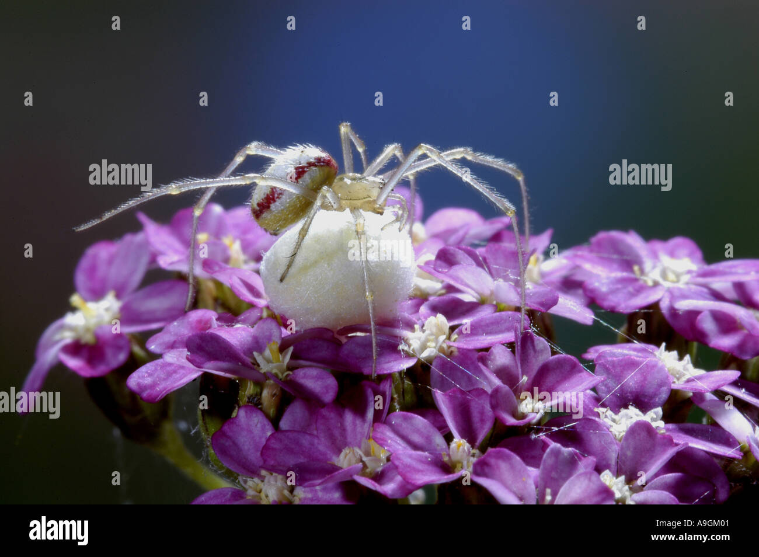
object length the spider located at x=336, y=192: 1.5 centimeters.
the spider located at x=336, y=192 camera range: 3.4 centimeters.
